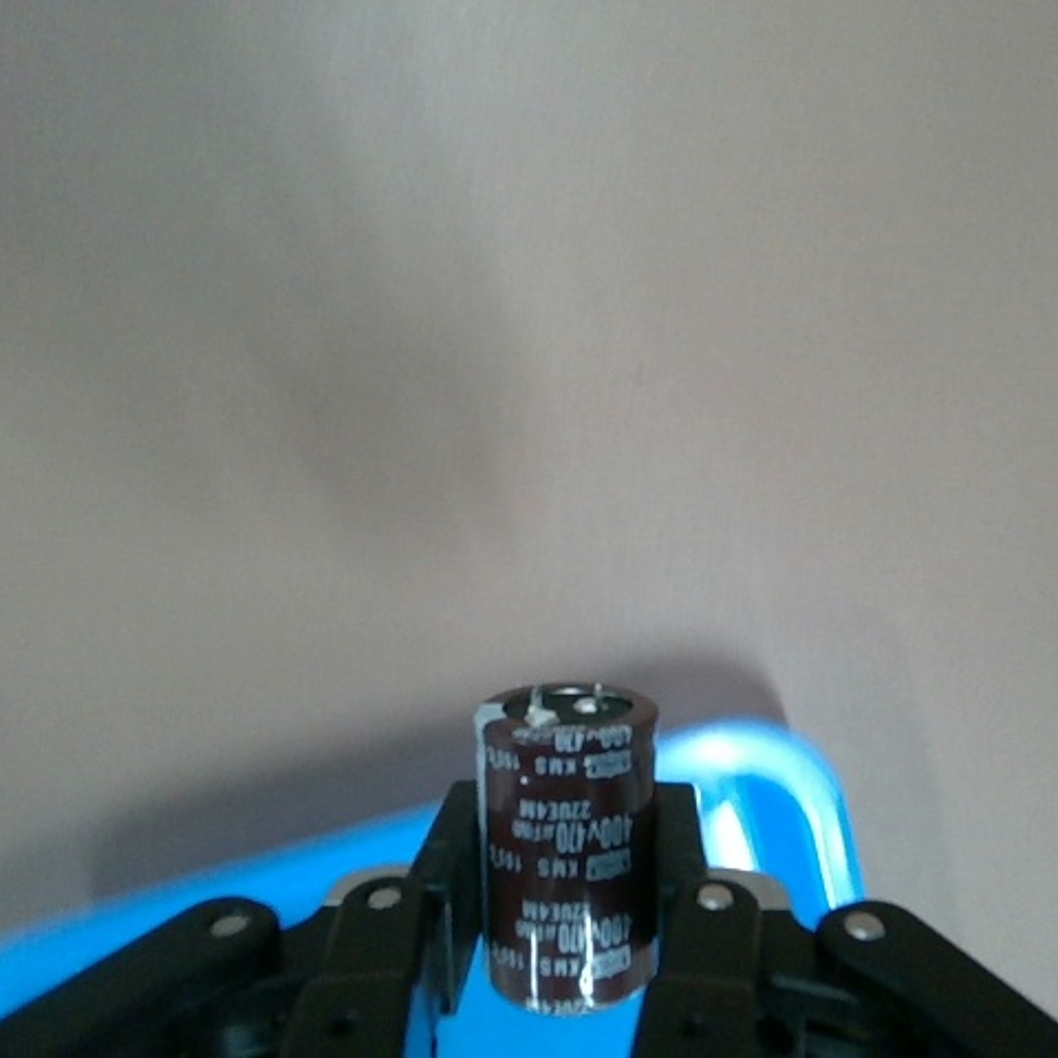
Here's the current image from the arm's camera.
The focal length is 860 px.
**Can you tell whether the upright electrolytic capacitor at 565,849 is broader than 46 mm? Answer in JSON.**
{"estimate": false}

**Longest visible extent of the upright electrolytic capacitor at 565,849? Report lengths in mm. Answer in JSON.**
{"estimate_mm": 50}

**the depth at the upright electrolytic capacitor at 565,849? Report lengths in mm. Answer in JSON.**
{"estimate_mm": 125}

